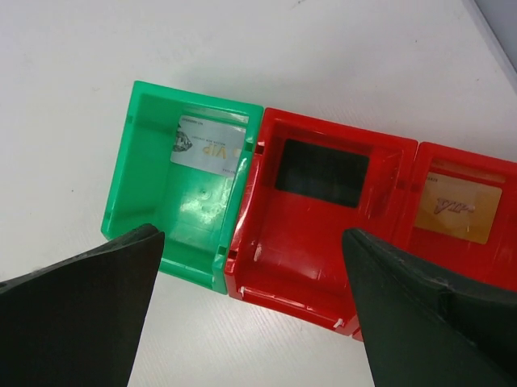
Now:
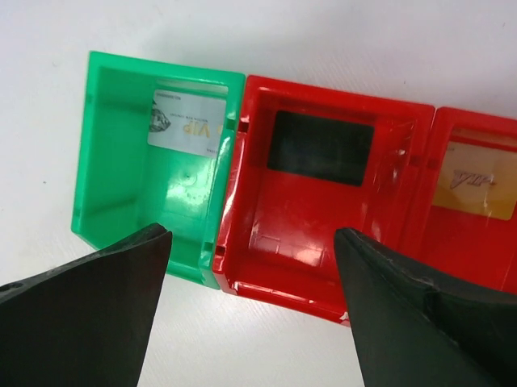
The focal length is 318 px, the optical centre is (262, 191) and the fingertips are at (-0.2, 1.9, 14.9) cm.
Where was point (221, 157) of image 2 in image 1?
[239, 174]
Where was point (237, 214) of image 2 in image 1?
[249, 224]
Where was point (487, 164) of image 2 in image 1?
[465, 194]
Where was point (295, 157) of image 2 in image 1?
[300, 180]
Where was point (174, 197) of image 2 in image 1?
[190, 210]
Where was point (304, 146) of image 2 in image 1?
[309, 171]
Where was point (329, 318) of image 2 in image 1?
[323, 325]
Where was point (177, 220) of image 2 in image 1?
[190, 231]
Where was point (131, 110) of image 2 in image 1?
[160, 131]
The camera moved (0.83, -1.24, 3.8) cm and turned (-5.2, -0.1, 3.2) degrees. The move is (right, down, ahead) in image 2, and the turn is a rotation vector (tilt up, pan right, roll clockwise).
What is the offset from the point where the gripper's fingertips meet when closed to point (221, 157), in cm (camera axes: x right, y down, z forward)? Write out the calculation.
Match in image 1: (239, 174)
Lens distortion: small
With the camera's turn undone = (239, 174) rotated by (5.2, 0.1, -3.2) degrees = (238, 146)
Parallax in x = 238 - 221 = 17 px
Pixels from centre = 238 - 262 = -24 px
Depth = (focal length * move right - pixels from centre * move ahead) / parallax = (318 * 0.83 - (-24) * 3.8) / 17 = (263.94 - (-91.2)) / 17 = 355.14 / 17 = 20.9 cm
Right of the camera = (x - centre x) * depth / focal length = (221 - 262) * 20.9 / 318 = -2.7 cm
Down from the camera = (y - centre y) * depth / focal length = (157 - 191) * 20.9 / 318 = -2.2 cm
Offset = (right, down, depth) - fingertips = (-2.7, -2.2, 20.9) - (-0.2, 1.9, 14.9) = (-2.5, -4.1, 6.0) cm
Between the fingers? no
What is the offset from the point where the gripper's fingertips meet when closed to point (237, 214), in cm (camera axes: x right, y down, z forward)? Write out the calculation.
Match in image 1: (249, 224)
Lens distortion: small
With the camera's turn undone = (249, 224) rotated by (5.2, 0.1, -3.2) degrees = (251, 196)
Parallax in y = 196 - 214 = -18 px
Pixels from centre = 196 - 191 = 5 px
Depth = (focal length * move down - pixels from centre * move ahead) / parallax = (318 * (-1.24) - 5 * 3.8) / (-18) = (-394.32 - 19) / (-18) = -413.32 / (-18) = 23.0 cm
Right of the camera = (x - centre x) * depth / focal length = (237 - 262) * 23.0 / 318 = -1.8 cm
Down from the camera = (y - centre y) * depth / focal length = (214 - 191) * 23.0 / 318 = 1.7 cm
Offset = (right, down, depth) - fingertips = (-1.8, 1.7, 23.0) - (-0.2, 1.9, 14.9) = (-1.6, -0.2, 8.1) cm
Between the fingers? no
